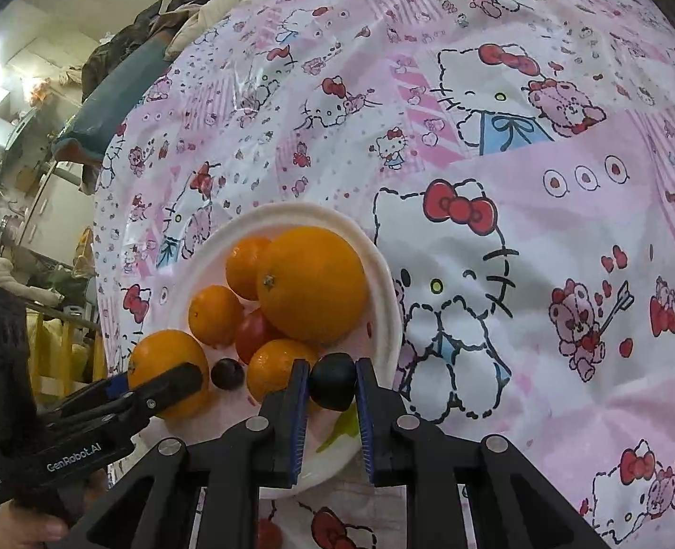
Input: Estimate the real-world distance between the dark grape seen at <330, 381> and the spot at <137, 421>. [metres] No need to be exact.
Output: Approximately 0.10 m.
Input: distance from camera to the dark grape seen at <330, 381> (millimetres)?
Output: It's about 108 mm away.
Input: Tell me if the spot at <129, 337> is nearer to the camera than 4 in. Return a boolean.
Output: false
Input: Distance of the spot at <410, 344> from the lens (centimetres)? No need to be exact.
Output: That's 14 cm.
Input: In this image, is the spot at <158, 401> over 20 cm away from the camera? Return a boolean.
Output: false
